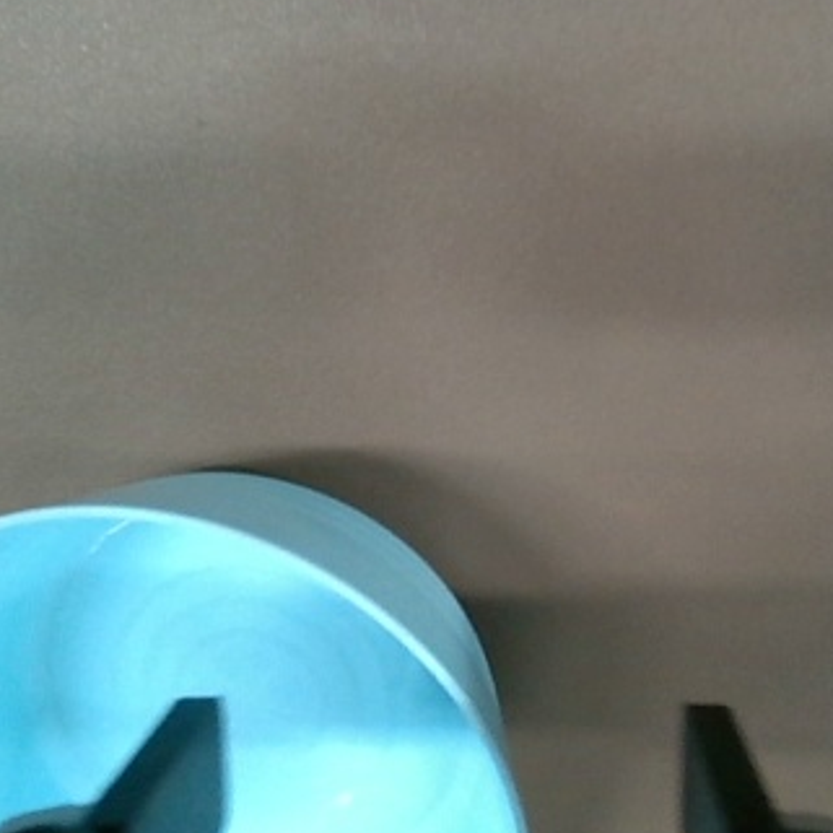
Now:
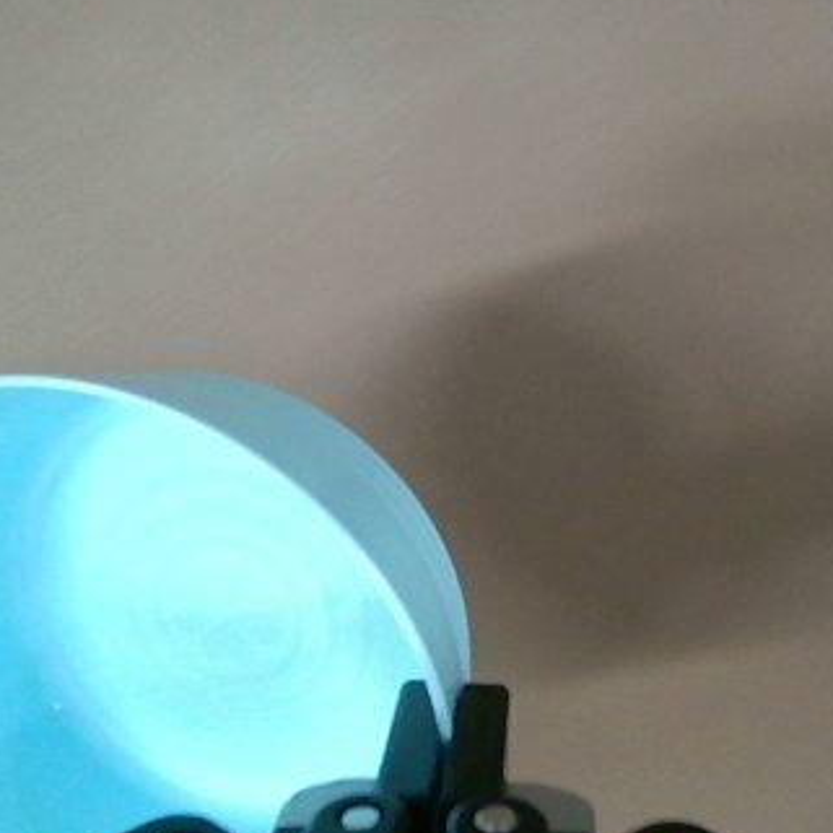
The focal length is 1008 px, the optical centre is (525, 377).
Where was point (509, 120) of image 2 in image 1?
out of view
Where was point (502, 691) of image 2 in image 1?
on the gripper
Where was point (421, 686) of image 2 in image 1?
on the gripper
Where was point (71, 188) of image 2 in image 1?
out of view
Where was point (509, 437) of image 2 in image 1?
out of view
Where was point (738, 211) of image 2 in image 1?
out of view
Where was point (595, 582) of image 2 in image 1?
out of view
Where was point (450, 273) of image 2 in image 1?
out of view
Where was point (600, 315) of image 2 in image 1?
out of view
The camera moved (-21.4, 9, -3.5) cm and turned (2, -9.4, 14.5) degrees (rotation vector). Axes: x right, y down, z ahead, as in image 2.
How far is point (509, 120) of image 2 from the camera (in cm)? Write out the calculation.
Same point in image 1: out of view, so can't triangulate
Depth by eye ≈ 25.8 cm
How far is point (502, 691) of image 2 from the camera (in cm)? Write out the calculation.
Same point in image 1: it moves with the camera, so can't triangulate
Depth by eye ≈ 15.5 cm
